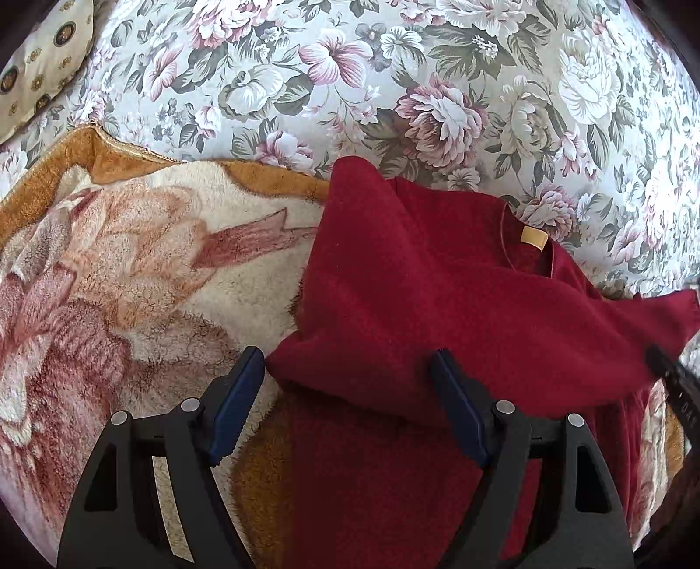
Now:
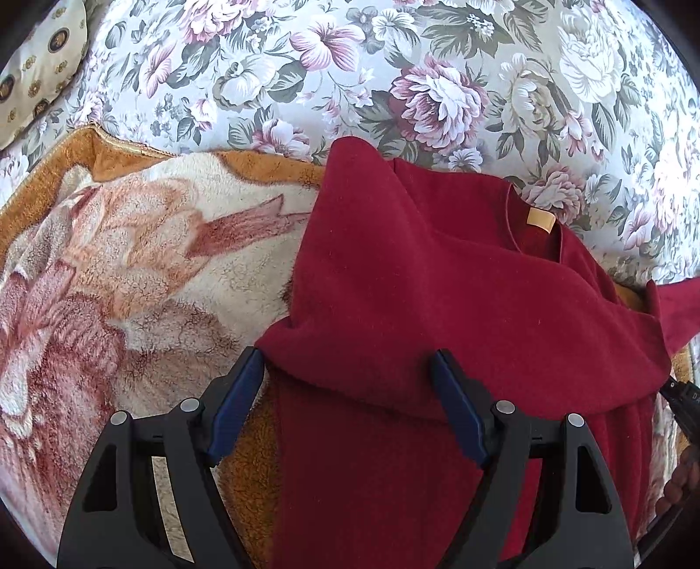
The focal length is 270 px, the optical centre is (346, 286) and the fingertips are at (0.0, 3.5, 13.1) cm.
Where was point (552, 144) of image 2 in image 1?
[547, 165]
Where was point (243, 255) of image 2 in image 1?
[250, 269]
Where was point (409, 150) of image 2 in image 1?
[410, 168]
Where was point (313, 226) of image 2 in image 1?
[320, 242]
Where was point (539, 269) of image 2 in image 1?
[531, 283]
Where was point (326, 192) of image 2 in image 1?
[331, 210]
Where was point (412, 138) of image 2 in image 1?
[413, 157]
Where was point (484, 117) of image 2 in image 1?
[484, 138]
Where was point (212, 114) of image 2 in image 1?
[217, 122]
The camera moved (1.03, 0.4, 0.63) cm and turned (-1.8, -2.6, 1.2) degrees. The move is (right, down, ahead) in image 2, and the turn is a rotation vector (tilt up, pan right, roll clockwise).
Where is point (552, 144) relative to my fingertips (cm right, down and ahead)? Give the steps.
Match in image 1: (547, 165)
Lens distortion: too large to triangulate
Estimated depth ≈ 17.1 cm
Right of the camera ≈ 19.3 cm
Down from the camera ≈ -13.4 cm
Offset = (right, down, depth) - fingertips = (19.3, -13.4, 17.1) - (0.0, 3.5, 13.1) = (19.3, -16.9, 4.0) cm
Between the fingers? no
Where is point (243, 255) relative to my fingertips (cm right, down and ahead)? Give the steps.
Match in image 1: (250, 269)
Lens distortion: small
Without the rotation = (250, 269) rotated by (1.8, 2.6, -1.2) degrees = (263, 263)
Parallax in x = 263 - 243 = 20 px
Pixels from centre = 263 - 346 = -83 px
Depth = (focal length × move right - pixels from centre × move ahead) / parallax = (270 × 1.03 - (-83) × 0.63) / 20 = (278.1 - (-52.29)) / 20 = 330.39 / 20 = 16.5 cm
Right of the camera ≈ -6.6 cm
Down from the camera ≈ -2.0 cm
Offset = (right, down, depth) - fingertips = (-6.6, -2.0, 16.5) - (0.0, 3.5, 13.1) = (-6.6, -5.5, 3.4) cm
Between the fingers? no
